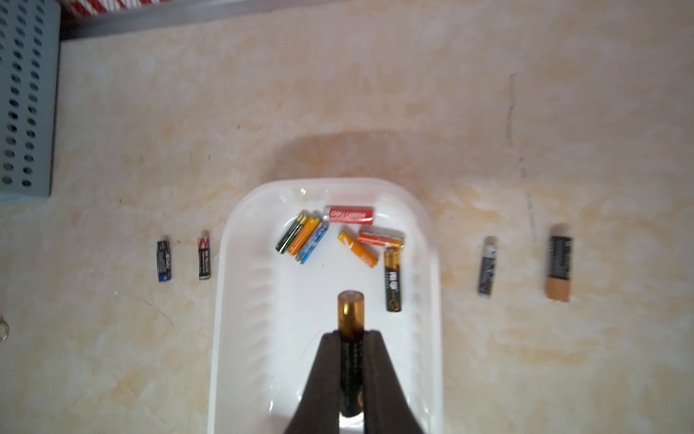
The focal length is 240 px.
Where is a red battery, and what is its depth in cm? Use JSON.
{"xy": [341, 214], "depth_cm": 23.0}
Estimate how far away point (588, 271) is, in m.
0.20
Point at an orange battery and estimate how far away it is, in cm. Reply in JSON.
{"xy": [343, 237], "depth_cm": 23.2}
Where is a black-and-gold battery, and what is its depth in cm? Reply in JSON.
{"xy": [391, 256], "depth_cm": 21.9}
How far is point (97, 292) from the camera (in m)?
0.29
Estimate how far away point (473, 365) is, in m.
0.21
